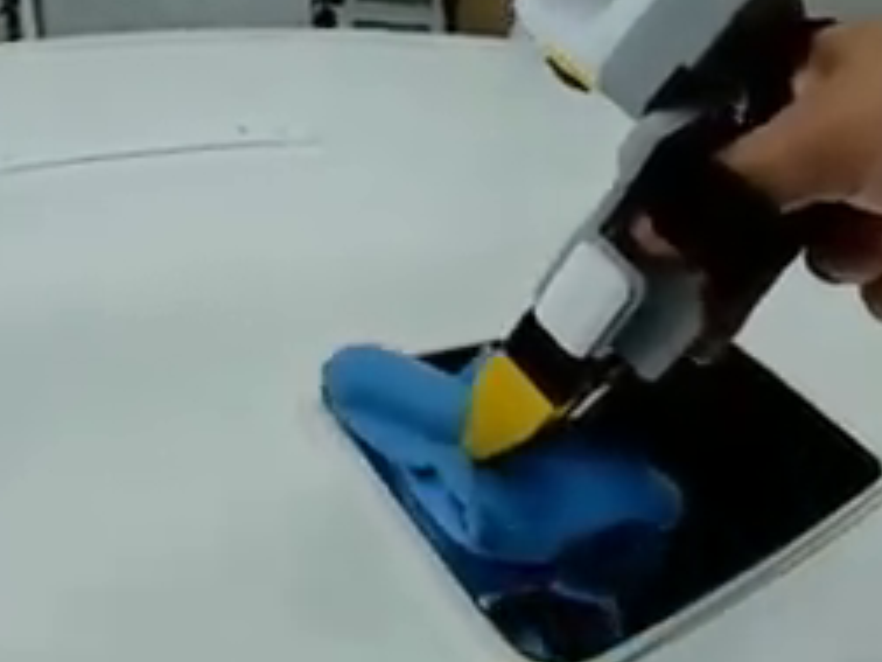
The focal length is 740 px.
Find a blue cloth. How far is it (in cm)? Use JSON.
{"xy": [554, 527], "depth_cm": 23.6}
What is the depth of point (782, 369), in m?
0.39
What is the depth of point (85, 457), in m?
0.26
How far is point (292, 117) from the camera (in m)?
0.66
